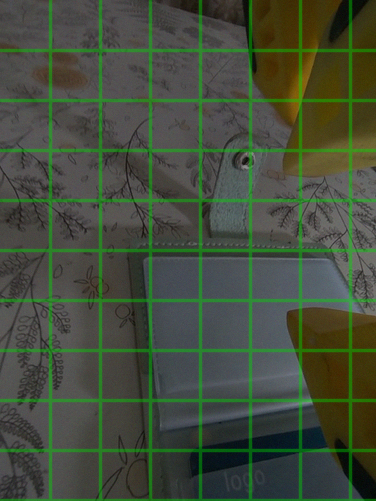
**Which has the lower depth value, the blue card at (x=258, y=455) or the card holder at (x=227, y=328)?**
the blue card

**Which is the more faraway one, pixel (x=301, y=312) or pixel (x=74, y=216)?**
pixel (x=74, y=216)

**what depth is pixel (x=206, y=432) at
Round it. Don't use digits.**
three inches

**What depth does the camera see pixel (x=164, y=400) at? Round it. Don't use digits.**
four inches

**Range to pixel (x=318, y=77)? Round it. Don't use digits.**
three inches

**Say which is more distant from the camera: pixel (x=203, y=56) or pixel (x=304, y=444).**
pixel (x=203, y=56)

